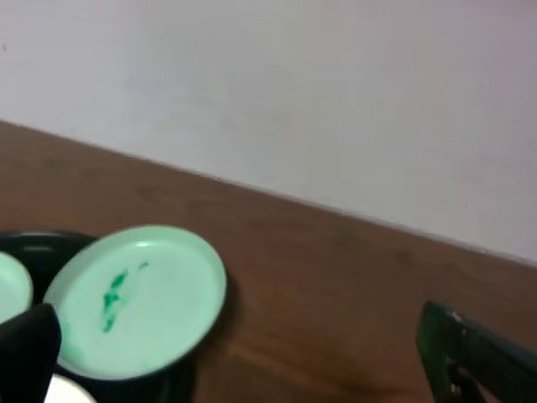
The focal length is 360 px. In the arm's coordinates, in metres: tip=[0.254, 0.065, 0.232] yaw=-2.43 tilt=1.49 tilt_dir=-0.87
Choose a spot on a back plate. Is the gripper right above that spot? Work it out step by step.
Back plate: pixel (140, 297)
Spot straight below the gripper: below the image
Offset right in the image ≈ -0.079 m
Offset up in the image ≈ 0.221 m
Image right, in the arm's axes = (cos(yaw), sin(yaw)) = (cos(-2.43), sin(-2.43)) = (-0.757, -0.653)
Image up, in the arm's axes = (-sin(yaw), cos(yaw)) = (0.653, -0.757)
Move = offset right × image right + offset up × image up = -0.079 × (-0.757, -0.653) + 0.221 × (0.653, -0.757) = (0.204, -0.116) m
Target = tip + move = (0.254, 0.065) + (0.204, -0.116) = (0.458, -0.051) m
Distance to move = √(0.204² + (-0.116)²) = 0.235 m
Lined up (within 0.02 m)? 0.235 ≥ 0.02, so no
